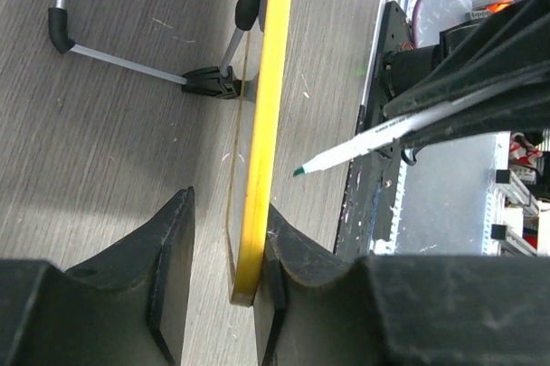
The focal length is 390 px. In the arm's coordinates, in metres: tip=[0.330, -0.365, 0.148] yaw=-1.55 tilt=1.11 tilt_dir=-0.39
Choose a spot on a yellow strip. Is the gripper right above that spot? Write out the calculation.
Yellow strip: pixel (275, 47)
Where the gripper would land: (94, 194)
Gap right in the picture: about -0.018 m (as if seen from straight overhead; perspective puts the point's pixel right of the landing spot)
Gap up in the picture: about 0.041 m
Picture right, in the arm's axes = (cos(yaw), sin(yaw)) = (cos(-1.55), sin(-1.55)) = (0.021, -1.000)
Picture up, in the arm's axes = (-sin(yaw), cos(yaw)) = (1.000, 0.021)
Move = gap right * picture right + gap up * picture up = -0.018 * (0.021, -1.000) + 0.041 * (1.000, 0.021) = (0.041, 0.019) m
Goal = tip + move = (0.330, -0.365) + (0.041, 0.019) = (0.371, -0.346) m
Distance to move = sqrt(0.041^2 + 0.019^2) = 0.045 m
Lined up (within 0.02 m)? 0.045 >= 0.02, so no
